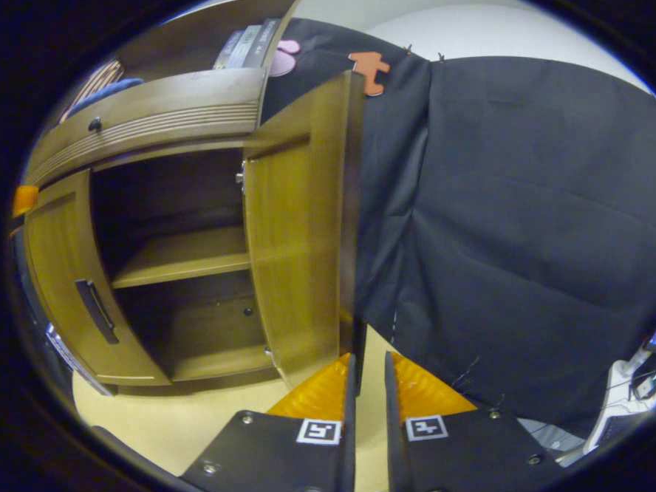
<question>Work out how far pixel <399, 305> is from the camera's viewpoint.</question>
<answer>110.5 cm</answer>
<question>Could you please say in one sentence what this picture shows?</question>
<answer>A two-fingered gripper with orange pads faces a small wooden cabinet with an open door, next to a black cloth backdrop.</answer>
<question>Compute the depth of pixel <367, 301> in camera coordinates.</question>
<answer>105.8 cm</answer>
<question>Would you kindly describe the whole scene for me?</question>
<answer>A fisheye view shows a wooden cabinet on the left with a drawer above an empty, open compartment. Black fabric hangs behind it and to the right, with pink and orange shapes near its top. At the bottom, two black gripper fingers with orange pads and square black-and-white markers reach over a pale surface.</answer>
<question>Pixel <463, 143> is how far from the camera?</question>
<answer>63.1 cm</answer>
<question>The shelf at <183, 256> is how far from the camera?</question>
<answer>39.0 cm</answer>
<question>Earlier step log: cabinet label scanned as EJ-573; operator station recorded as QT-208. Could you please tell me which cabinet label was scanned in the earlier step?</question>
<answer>The cabinet label was scanned as EJ-573.</answer>
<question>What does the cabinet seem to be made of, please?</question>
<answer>Wood, or a wood-like material.</answer>
